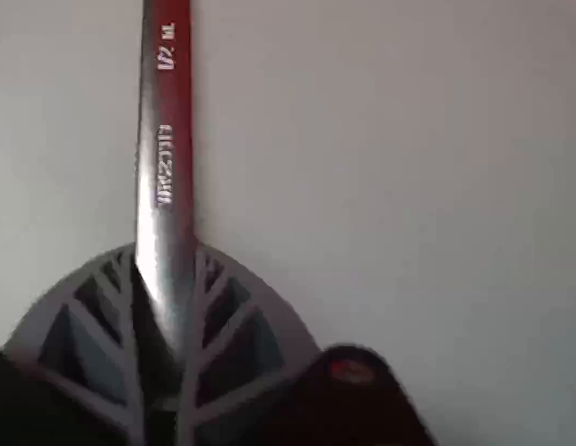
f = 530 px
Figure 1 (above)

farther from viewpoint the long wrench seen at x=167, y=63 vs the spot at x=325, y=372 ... the long wrench seen at x=167, y=63
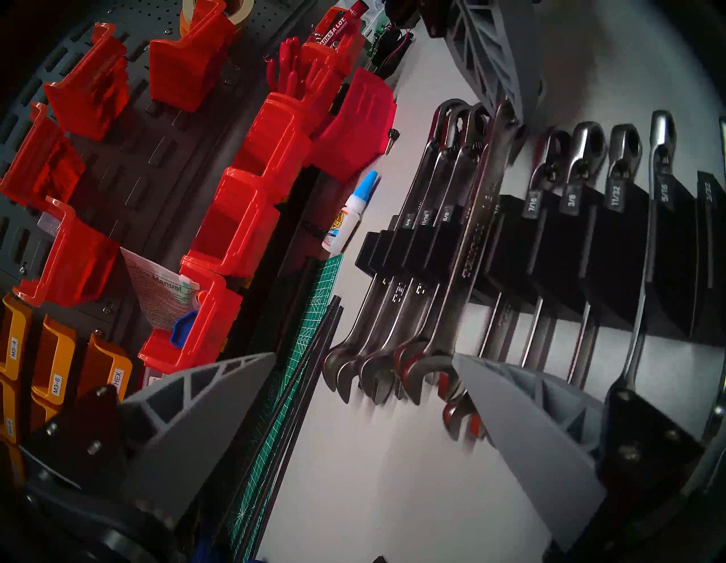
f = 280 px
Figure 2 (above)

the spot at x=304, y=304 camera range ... 35.9 centimetres
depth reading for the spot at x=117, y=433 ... 4.7 centimetres
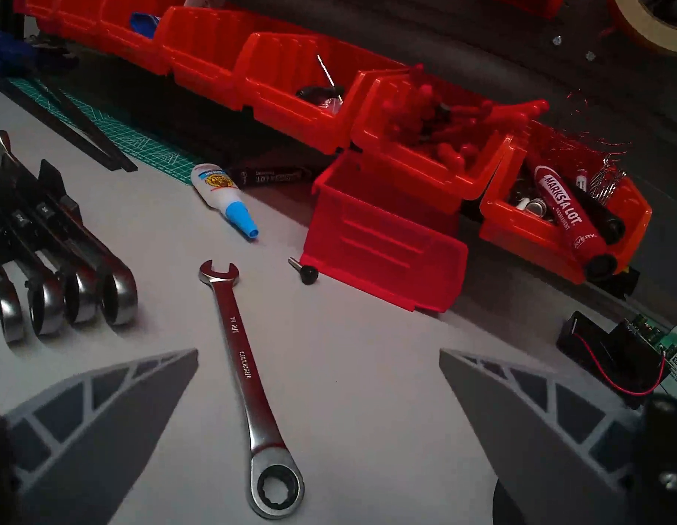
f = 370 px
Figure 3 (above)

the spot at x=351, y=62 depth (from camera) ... 38.1 centimetres
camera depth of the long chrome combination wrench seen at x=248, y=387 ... 19.6 centimetres
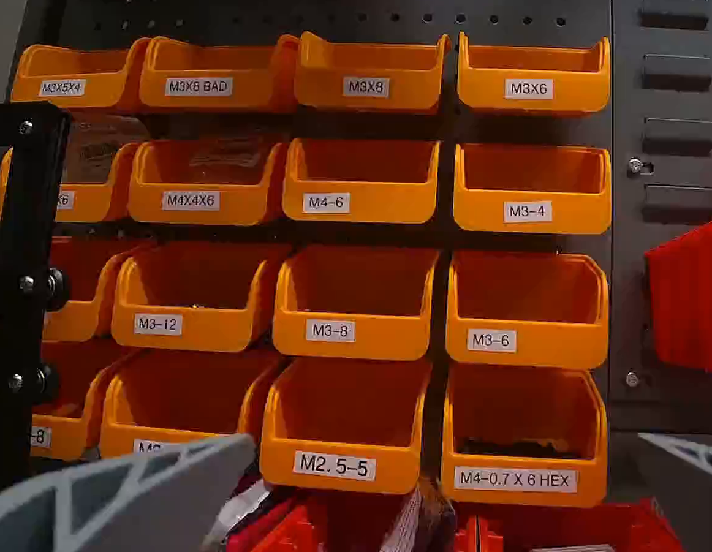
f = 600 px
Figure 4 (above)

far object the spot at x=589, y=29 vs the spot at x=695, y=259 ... the spot at x=589, y=29
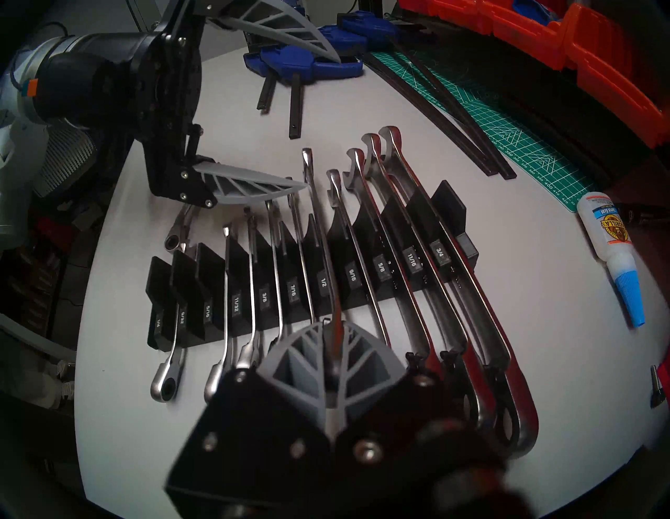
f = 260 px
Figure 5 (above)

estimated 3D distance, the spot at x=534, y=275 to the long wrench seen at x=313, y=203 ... 16.8 centimetres
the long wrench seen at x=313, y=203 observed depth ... 20.0 centimetres
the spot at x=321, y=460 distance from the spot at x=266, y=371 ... 3.5 centimetres
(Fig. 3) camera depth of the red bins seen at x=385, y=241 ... 27.4 centimetres
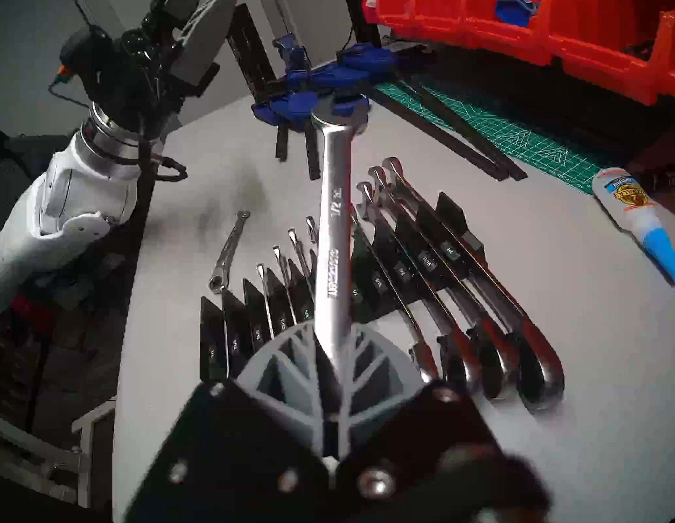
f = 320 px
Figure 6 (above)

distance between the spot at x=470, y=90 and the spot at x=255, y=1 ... 205.1 centimetres
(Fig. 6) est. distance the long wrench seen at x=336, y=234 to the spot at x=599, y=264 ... 20.1 centimetres
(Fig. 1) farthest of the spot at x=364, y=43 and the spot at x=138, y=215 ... the spot at x=364, y=43
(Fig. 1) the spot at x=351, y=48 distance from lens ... 14.5 centimetres
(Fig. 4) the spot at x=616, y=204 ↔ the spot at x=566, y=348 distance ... 14.0 centimetres
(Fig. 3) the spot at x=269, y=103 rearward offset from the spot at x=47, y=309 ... 11.8 centimetres
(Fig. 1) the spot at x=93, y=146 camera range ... 12.3 centimetres
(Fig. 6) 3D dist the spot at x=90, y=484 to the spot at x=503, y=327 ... 167.3 centimetres
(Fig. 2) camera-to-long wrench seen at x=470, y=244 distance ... 12.7 centimetres
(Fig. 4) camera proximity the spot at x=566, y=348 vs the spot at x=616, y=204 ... the spot at x=566, y=348
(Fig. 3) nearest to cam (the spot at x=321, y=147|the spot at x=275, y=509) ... the spot at x=275, y=509
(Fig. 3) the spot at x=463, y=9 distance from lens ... 34.6 centimetres
